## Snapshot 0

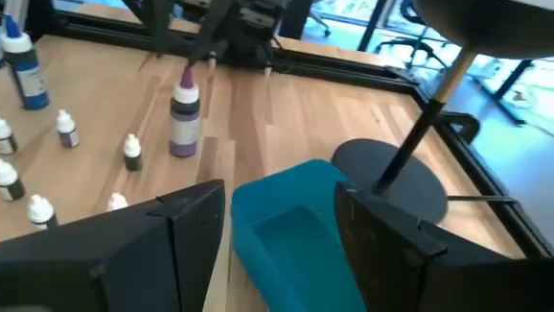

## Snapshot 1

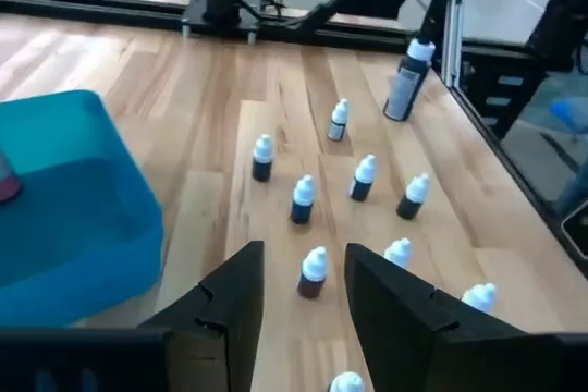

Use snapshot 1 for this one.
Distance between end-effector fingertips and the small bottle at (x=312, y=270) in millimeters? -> Approximately 146 millimetres.
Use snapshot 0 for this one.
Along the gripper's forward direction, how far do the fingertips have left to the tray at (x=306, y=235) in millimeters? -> Estimated 181 millimetres.
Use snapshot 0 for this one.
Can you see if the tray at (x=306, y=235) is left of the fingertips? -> no
